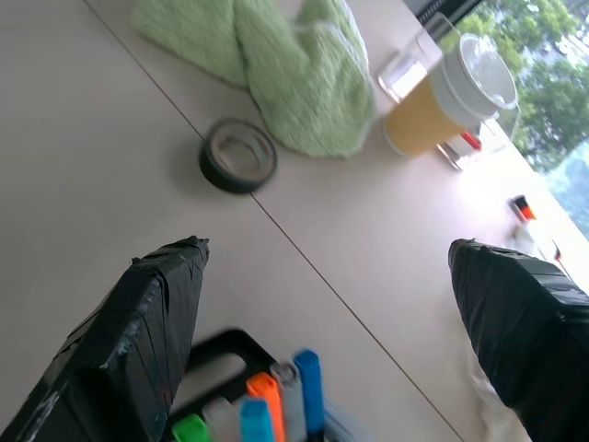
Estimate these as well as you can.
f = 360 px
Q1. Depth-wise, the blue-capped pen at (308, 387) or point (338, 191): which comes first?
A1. blue-capped pen at (308, 387)

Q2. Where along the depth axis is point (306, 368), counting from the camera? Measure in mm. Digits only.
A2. 141

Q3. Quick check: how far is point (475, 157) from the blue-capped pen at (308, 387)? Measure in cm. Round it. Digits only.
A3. 40

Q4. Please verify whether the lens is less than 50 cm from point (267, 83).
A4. Yes

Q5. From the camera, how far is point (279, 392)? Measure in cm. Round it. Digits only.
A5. 14

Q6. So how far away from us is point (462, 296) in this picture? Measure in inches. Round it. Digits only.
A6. 4

